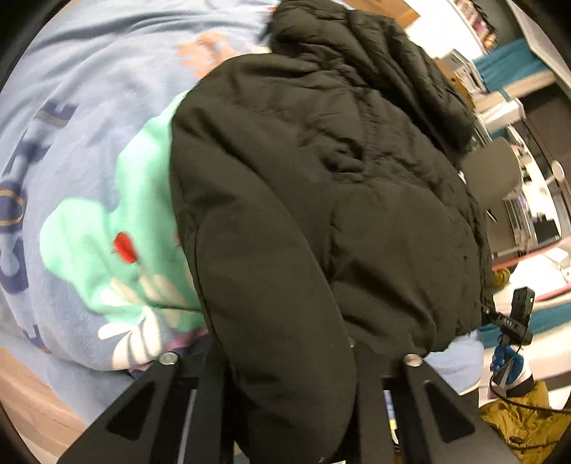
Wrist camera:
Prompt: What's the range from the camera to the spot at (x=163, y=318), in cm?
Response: 10.1 cm

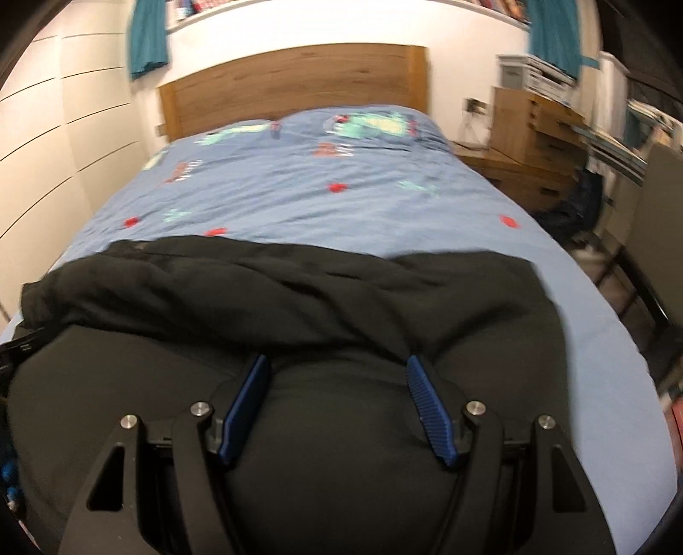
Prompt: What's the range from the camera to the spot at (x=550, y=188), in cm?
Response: 104.3 cm

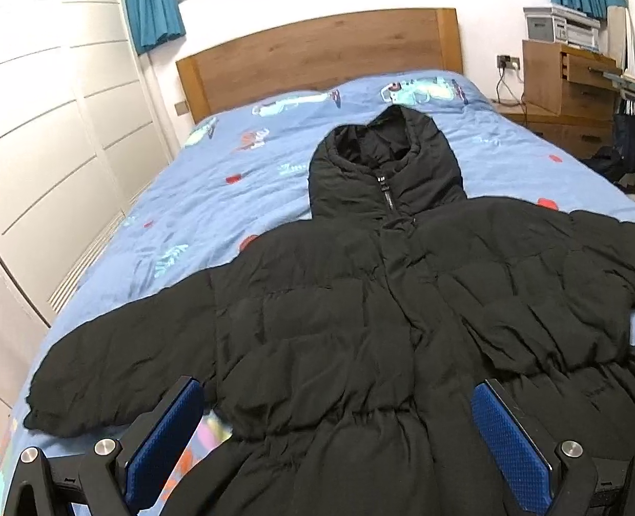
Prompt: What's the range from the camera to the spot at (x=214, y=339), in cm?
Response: 32.7 cm

